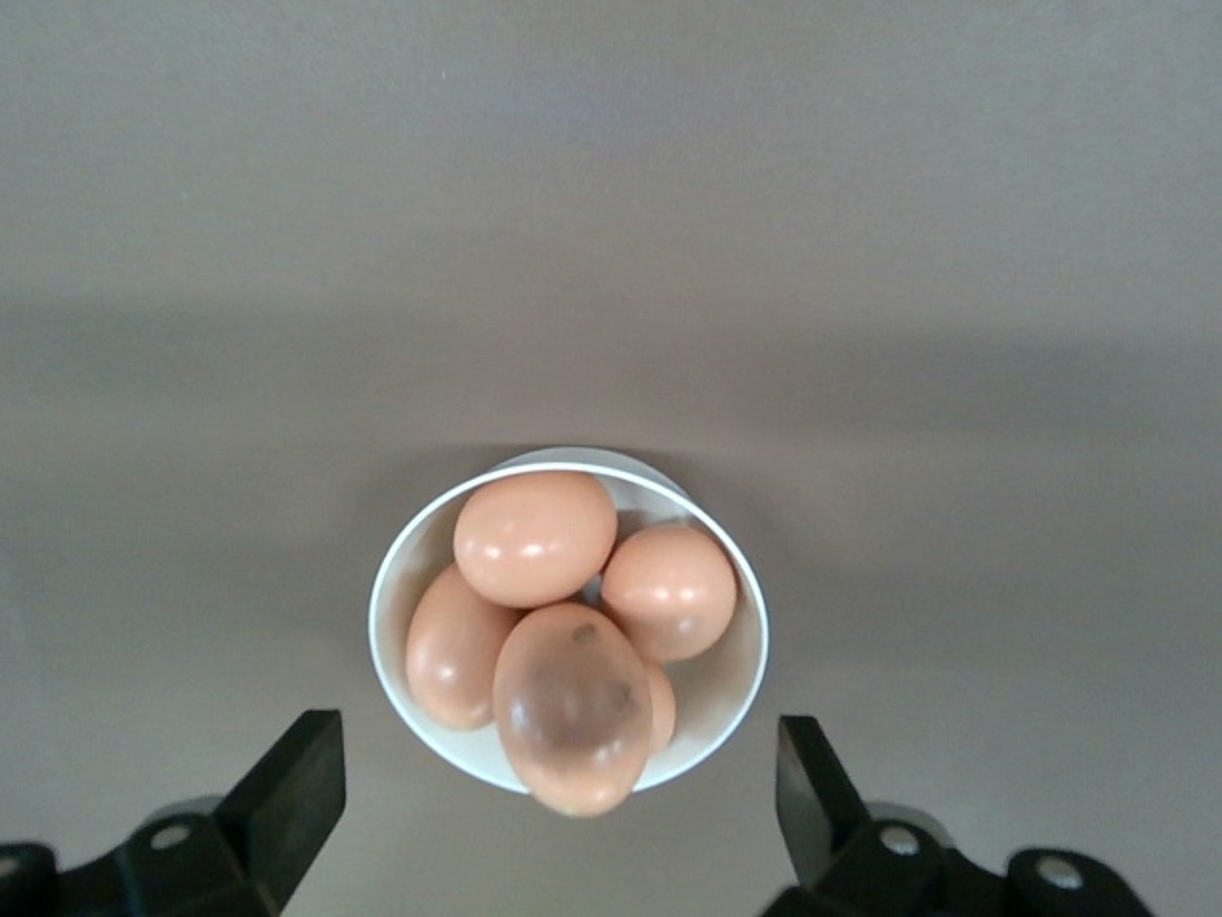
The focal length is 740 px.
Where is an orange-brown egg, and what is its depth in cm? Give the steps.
Pixel: (531, 533)
Edges: (455, 539), (613, 539)
Size in the image = 613 - 455 = 158 px
Actual size: about 4.6 cm
Depth = focal length * actual size / size in the image = 740 * 4.6 / 158 = 21.5 cm
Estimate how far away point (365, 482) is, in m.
0.251
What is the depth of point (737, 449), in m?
0.243
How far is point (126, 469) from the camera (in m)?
0.252
